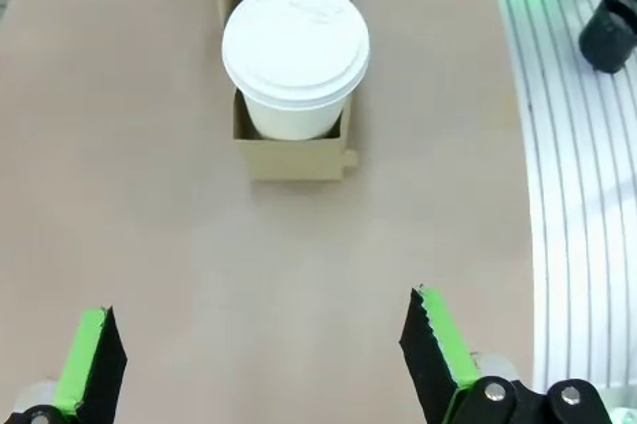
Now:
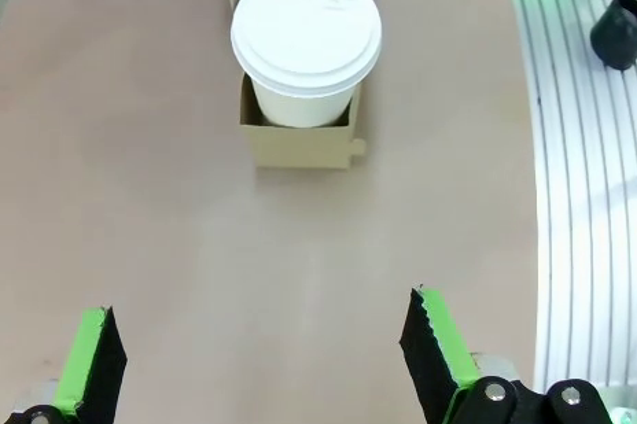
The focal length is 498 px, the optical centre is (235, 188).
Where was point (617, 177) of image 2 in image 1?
[610, 179]
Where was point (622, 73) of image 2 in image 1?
[612, 76]
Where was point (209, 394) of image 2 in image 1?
[209, 405]
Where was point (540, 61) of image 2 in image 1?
[529, 67]
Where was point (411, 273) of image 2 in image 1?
[406, 280]
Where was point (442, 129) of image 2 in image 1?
[433, 137]
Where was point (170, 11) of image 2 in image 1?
[163, 28]
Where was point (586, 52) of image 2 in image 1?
[575, 57]
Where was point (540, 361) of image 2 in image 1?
[539, 362]
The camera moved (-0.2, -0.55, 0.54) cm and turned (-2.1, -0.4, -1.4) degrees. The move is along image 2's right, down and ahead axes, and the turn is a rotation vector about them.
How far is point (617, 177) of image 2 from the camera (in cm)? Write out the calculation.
In image 1: (610, 179)
Lens distortion: too large to triangulate
Estimated depth ≈ 50.7 cm
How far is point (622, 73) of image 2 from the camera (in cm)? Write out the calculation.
In image 1: (612, 76)
Lens distortion: too large to triangulate
Estimated depth ≈ 54.4 cm
